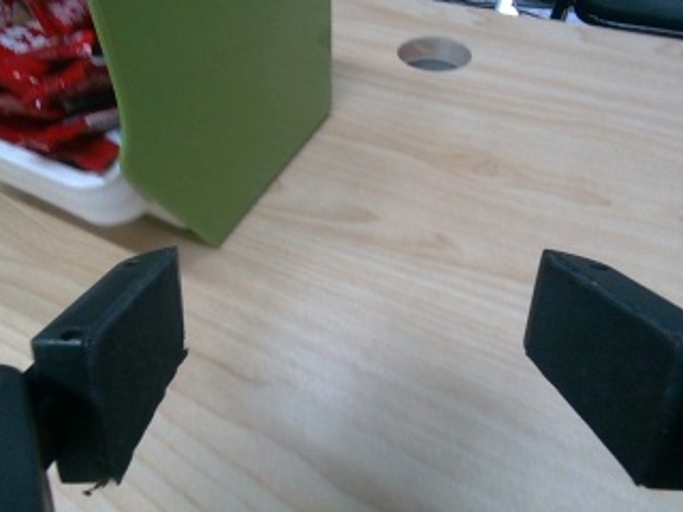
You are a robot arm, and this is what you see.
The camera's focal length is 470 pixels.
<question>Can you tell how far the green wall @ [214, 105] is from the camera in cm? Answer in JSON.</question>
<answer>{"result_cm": 16}</answer>
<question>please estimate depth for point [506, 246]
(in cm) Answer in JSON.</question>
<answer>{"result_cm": 21}</answer>
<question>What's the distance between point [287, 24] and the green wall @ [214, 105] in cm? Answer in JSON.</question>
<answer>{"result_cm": 6}</answer>
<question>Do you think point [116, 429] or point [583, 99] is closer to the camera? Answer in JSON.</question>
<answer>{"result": "point [116, 429]"}</answer>
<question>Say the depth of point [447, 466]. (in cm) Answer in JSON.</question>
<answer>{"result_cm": 15}</answer>
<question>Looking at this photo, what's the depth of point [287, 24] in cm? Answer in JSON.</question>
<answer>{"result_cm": 20}</answer>
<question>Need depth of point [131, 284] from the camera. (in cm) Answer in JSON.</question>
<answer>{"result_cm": 7}</answer>
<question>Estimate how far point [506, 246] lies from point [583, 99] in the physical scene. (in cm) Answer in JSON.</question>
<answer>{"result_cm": 14}</answer>
